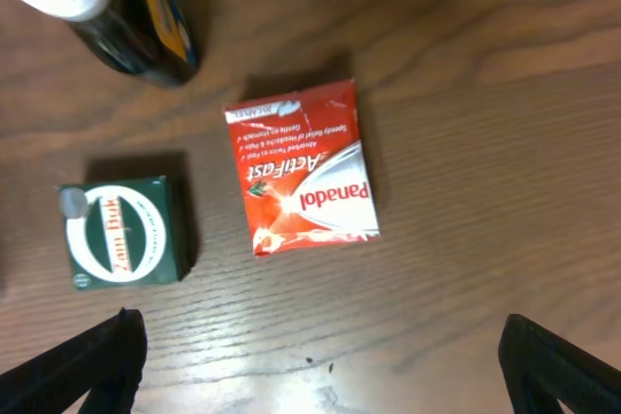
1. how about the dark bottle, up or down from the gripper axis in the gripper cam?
Up
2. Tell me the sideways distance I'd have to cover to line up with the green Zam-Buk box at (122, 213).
11.2 cm left
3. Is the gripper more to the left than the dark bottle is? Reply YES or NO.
NO
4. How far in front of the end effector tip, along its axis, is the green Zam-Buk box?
11.5 cm
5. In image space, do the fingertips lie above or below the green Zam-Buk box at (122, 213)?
Below
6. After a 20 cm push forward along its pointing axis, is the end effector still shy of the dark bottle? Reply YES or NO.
NO
